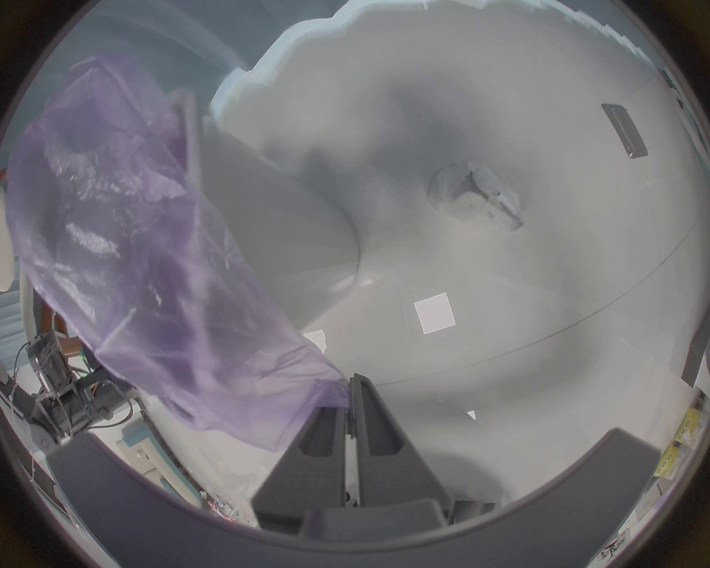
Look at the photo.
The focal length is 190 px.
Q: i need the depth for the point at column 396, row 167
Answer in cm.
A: 23.7 centimeters
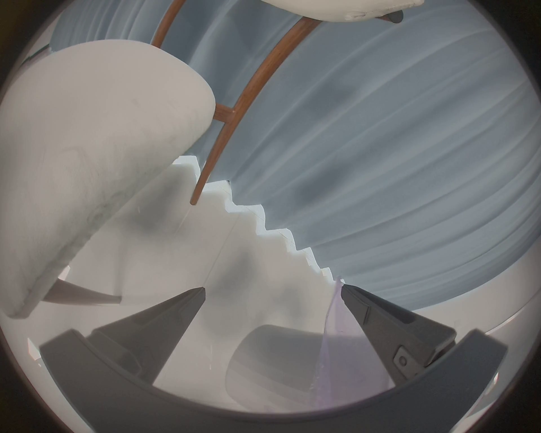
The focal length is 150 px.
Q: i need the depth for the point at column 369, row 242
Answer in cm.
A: 62.0 centimeters
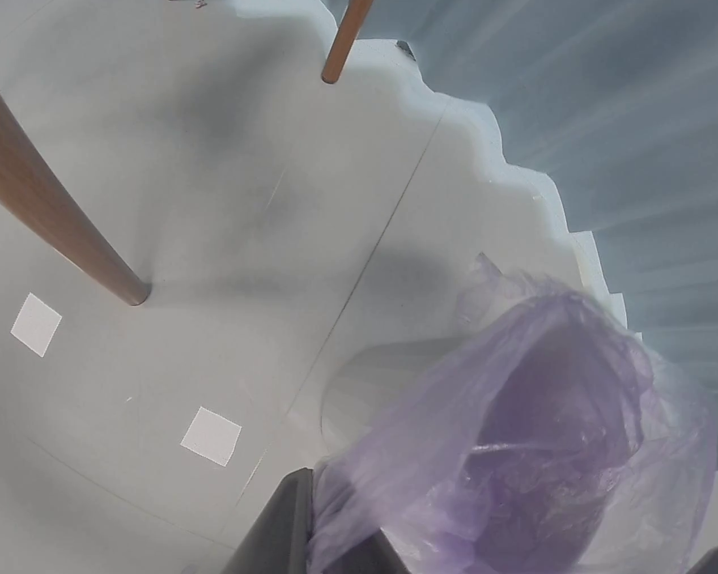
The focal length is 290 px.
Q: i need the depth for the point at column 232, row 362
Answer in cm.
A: 30.1 centimeters
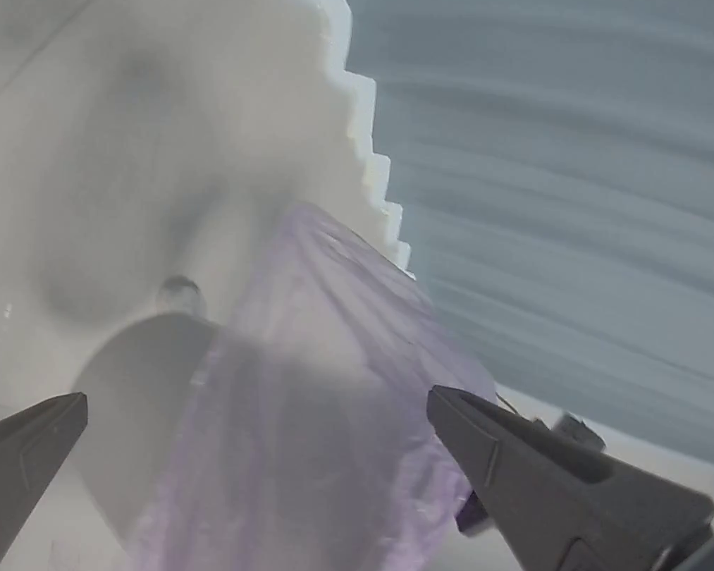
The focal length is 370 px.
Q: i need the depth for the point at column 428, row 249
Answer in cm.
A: 117.1 centimeters
